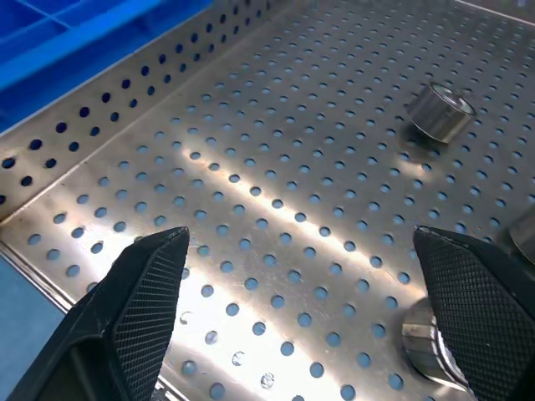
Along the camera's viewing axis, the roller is 0.212 meters out.
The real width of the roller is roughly 0.036 meters.
